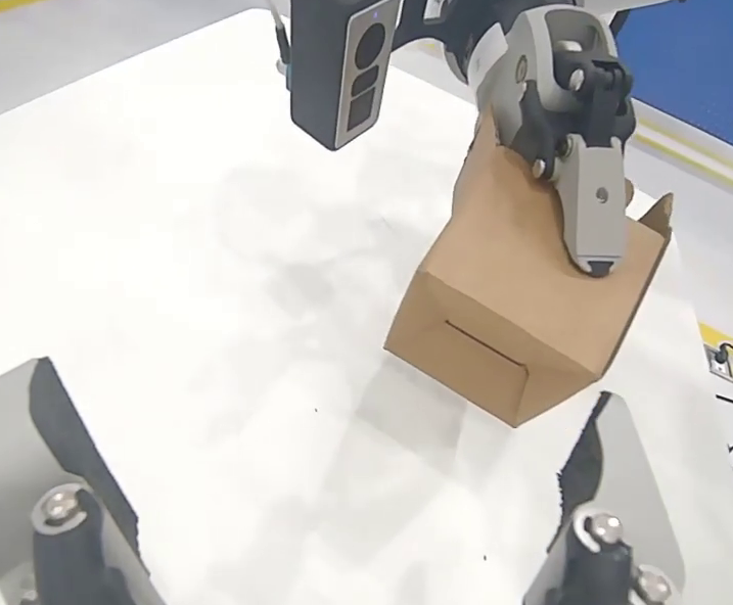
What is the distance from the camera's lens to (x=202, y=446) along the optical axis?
226mm

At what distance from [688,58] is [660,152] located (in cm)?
47.6

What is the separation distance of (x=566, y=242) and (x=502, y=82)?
91 millimetres

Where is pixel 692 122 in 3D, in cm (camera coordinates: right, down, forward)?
(181.6, -100.2, 288.6)

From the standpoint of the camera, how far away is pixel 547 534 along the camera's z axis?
10.00 inches

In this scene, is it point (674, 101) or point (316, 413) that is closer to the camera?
point (316, 413)

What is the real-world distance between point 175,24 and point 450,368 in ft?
7.95

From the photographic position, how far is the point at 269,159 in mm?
428

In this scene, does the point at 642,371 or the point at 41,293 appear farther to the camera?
the point at 642,371

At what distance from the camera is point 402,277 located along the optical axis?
1.226 ft

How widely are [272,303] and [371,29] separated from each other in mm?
164

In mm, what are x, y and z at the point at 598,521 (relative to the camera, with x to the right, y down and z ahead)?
(41, 38, 83)

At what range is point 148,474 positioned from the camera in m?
0.21

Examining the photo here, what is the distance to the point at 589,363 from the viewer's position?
0.18 m

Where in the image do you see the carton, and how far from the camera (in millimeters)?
[506,317], 187 millimeters

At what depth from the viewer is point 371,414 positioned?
0.899 feet

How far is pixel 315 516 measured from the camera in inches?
8.63

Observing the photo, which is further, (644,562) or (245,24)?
(245,24)
